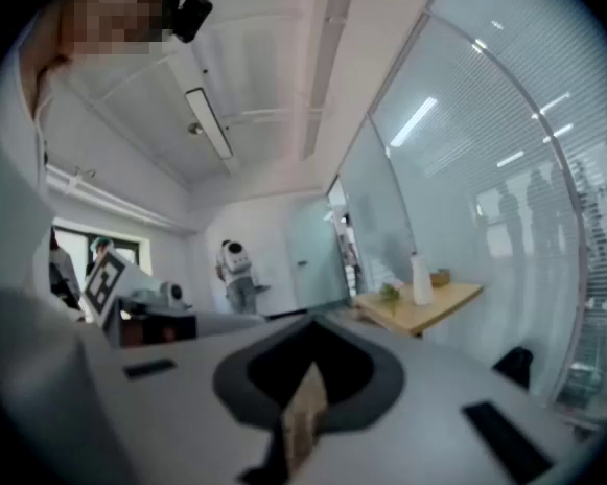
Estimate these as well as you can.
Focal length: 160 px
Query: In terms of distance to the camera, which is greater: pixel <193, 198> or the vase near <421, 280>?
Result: Pixel <193, 198>.
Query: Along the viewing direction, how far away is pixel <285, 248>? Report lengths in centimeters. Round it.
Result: 318 cm.
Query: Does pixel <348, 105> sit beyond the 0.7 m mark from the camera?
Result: Yes.
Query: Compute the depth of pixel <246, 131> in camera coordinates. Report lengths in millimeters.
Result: 2499 mm.
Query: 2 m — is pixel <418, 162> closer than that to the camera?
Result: Yes.
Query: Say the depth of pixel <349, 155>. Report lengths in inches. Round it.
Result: 75 in.
